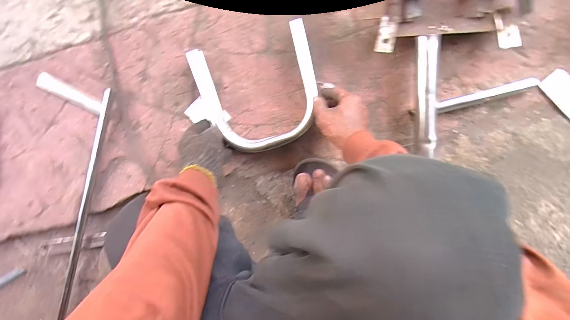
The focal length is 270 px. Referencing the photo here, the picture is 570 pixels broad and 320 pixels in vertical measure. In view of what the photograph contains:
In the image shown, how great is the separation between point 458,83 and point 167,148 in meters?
0.578

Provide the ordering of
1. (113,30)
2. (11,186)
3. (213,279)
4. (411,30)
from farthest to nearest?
(11,186)
(113,30)
(411,30)
(213,279)

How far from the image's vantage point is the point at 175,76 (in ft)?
1.794

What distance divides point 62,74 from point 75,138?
0.428 ft

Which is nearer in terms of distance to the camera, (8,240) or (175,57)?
(175,57)

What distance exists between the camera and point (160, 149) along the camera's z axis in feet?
1.839

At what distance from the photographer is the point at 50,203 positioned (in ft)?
1.957

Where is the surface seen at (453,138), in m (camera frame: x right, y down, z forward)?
(0.318, -0.040, 0.513)

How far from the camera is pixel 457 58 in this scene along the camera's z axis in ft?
1.635

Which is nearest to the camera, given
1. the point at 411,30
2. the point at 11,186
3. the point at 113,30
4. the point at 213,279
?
the point at 213,279

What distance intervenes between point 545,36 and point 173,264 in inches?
26.94

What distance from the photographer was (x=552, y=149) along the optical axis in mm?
494

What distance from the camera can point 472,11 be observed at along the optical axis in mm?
465

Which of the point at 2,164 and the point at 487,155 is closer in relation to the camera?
the point at 487,155

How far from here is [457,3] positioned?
0.472 m

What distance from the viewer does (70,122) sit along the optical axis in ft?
1.847

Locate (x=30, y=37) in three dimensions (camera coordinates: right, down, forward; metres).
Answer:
(-0.517, -0.248, 0.552)

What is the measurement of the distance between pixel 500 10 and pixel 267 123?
435 millimetres

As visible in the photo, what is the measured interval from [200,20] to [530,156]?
66.5 centimetres

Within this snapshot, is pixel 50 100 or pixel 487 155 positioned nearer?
pixel 487 155

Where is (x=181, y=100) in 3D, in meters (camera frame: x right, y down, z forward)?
(-0.208, -0.120, 0.549)

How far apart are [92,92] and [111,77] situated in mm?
50

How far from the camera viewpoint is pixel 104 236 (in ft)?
2.058
